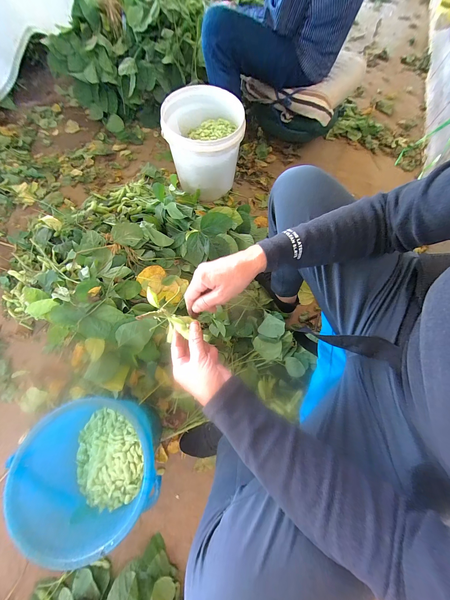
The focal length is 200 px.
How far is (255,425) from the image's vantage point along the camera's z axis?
0.751 feet

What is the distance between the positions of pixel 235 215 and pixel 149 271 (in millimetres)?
340

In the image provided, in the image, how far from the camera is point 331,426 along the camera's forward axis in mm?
313

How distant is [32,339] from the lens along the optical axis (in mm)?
648

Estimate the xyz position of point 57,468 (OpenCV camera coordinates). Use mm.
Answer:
(-386, 387, 469)

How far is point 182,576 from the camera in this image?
49.4 centimetres

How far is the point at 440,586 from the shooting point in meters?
0.143

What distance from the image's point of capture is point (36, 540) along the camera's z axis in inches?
13.50

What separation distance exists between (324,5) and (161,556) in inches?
56.92

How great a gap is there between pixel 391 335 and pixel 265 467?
25.4 cm

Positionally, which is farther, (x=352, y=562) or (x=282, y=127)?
(x=282, y=127)

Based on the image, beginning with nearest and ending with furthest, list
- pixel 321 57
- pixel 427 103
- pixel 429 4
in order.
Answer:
pixel 321 57 → pixel 427 103 → pixel 429 4

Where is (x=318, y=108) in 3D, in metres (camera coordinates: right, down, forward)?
(0.343, -0.701, 0.747)

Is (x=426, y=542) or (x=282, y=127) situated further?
(x=282, y=127)

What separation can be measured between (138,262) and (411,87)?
1648 mm

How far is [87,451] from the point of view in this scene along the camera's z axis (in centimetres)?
50.4

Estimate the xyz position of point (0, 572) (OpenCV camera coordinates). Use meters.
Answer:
(-0.548, 0.665, 0.498)

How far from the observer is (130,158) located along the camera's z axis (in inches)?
36.36

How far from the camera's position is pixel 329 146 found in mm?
959

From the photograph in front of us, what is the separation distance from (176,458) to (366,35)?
6.989ft

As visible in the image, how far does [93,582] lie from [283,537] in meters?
0.632

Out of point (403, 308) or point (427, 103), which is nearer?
point (403, 308)

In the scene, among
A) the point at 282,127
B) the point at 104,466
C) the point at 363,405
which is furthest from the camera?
the point at 282,127
